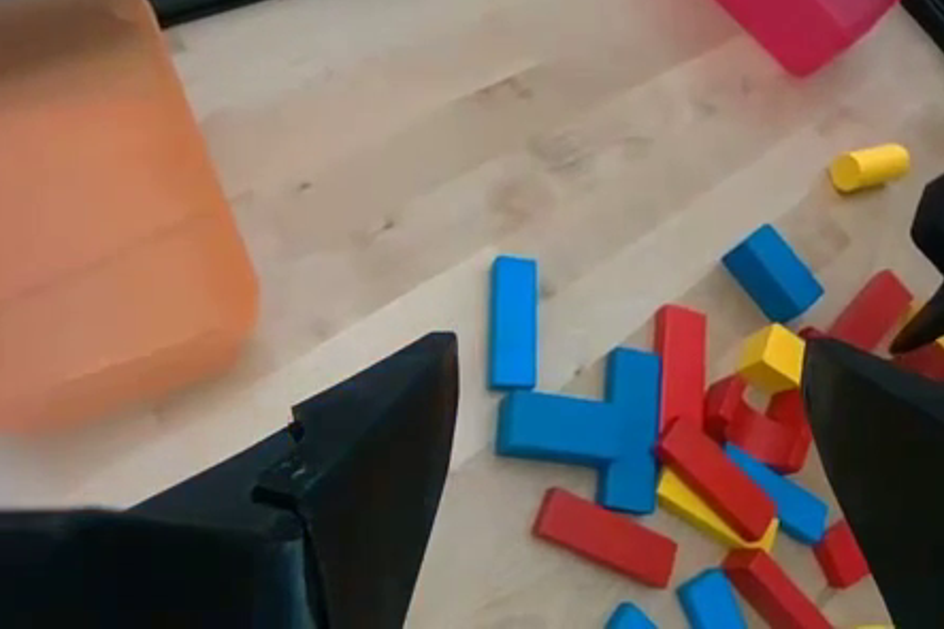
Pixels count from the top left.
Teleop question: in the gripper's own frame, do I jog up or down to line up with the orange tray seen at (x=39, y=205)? down
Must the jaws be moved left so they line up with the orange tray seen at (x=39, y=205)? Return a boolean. True
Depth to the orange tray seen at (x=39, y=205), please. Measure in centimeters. 33.5
